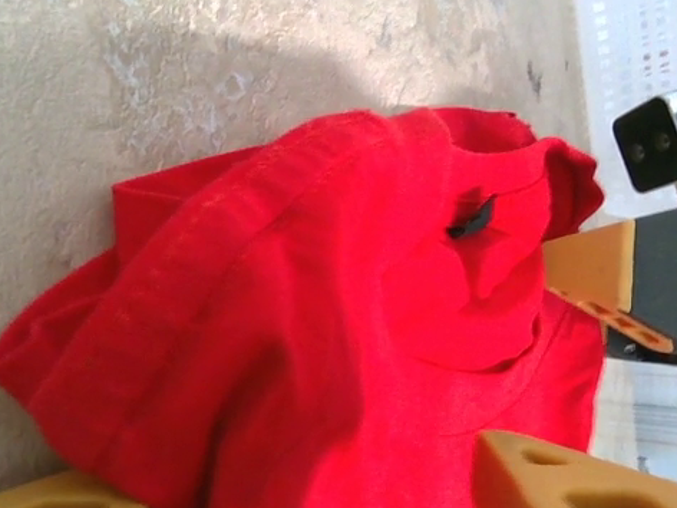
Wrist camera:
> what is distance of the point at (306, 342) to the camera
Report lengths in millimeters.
81 millimeters
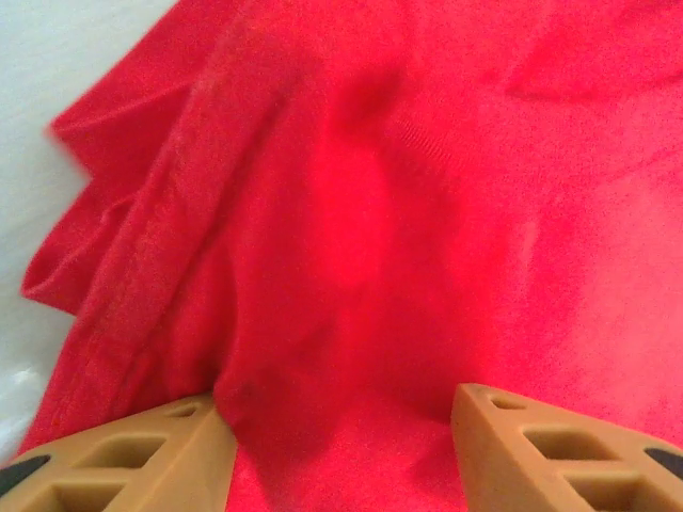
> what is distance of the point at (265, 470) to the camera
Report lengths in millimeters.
95 millimeters
